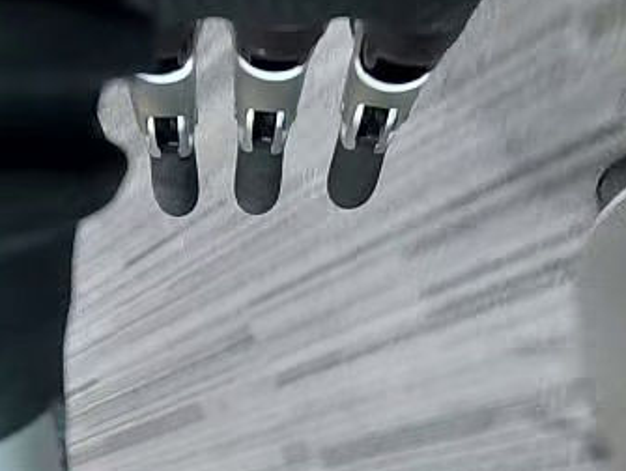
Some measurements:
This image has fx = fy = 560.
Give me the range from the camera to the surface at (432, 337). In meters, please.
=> Maybe 0.63 meters.
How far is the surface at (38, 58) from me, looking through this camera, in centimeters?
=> I'd estimate 5 centimeters.
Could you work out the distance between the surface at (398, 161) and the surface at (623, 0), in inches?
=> approx 8 inches
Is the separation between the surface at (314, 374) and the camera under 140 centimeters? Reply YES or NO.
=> YES
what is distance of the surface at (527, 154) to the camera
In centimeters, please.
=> Around 59 centimeters.
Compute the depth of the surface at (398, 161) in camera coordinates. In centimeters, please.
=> Looks like 63 centimeters.
